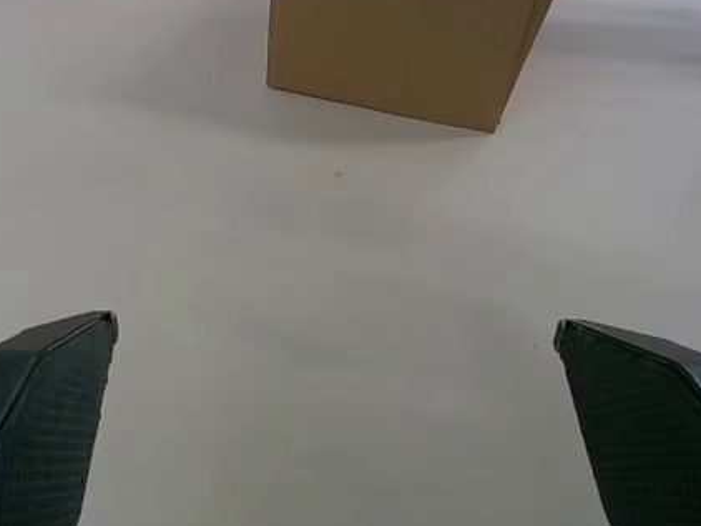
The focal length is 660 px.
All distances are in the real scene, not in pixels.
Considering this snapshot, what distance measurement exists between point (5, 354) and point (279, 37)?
0.622ft

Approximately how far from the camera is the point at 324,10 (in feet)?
0.740

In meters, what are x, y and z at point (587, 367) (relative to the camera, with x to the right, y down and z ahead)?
(0.034, 0.015, 0.096)

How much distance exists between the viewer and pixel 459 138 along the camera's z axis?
240 millimetres

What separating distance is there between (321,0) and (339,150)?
5.0cm

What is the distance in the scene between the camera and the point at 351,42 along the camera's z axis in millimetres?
230

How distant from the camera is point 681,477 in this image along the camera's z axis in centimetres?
7.2

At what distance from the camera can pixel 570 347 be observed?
0.334ft

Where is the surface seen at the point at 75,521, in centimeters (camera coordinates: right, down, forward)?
(-3.6, 3.4, 8.1)

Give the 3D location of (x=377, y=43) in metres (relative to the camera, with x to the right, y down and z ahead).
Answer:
(0.009, -0.074, 0.228)

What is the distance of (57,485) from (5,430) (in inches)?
0.64

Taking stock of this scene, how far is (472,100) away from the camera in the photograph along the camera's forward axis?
0.236 metres

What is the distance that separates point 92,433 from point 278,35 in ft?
0.599

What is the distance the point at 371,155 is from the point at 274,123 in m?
0.037

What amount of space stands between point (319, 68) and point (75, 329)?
0.581 ft

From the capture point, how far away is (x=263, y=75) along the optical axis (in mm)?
260

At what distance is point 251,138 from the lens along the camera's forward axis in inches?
8.91

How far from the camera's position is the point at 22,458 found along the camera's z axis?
0.063m
